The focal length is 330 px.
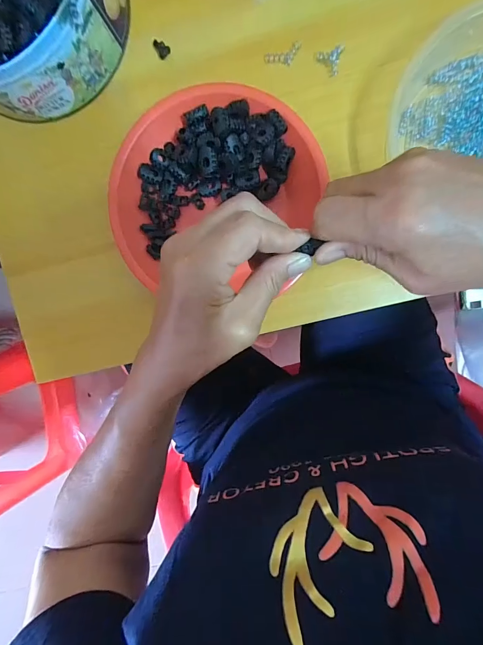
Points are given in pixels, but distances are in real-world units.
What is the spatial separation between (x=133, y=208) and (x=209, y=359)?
0.634ft

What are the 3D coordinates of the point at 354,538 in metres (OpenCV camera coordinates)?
(0.061, 0.117, 0.182)

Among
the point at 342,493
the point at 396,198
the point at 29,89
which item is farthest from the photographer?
the point at 29,89

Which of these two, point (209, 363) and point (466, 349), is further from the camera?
point (466, 349)

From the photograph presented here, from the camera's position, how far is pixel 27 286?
357 mm

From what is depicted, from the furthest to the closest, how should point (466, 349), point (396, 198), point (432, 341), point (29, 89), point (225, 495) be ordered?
point (466, 349), point (432, 341), point (29, 89), point (225, 495), point (396, 198)

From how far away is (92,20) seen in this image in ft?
0.890

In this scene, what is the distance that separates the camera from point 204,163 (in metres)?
0.291

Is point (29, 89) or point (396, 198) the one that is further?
point (29, 89)

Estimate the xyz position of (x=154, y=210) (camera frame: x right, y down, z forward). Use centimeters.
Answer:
(-8.4, -10.9, 32.5)

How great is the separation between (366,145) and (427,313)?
233 mm

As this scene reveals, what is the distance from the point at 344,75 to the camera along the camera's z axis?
0.302 meters

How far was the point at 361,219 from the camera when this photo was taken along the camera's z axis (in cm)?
16.8

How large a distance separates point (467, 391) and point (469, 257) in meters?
0.353

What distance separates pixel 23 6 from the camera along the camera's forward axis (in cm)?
27.3

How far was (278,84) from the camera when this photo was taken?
0.310 meters

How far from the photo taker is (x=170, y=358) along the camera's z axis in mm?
210

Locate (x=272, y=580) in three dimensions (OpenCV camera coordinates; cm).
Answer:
(1.6, 13.4, 17.4)

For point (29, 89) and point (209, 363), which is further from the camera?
point (29, 89)

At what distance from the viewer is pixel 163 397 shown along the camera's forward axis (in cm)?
22.3

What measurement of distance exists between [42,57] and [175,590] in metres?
0.382

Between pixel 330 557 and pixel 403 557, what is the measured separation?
36mm

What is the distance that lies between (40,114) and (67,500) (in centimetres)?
34.7
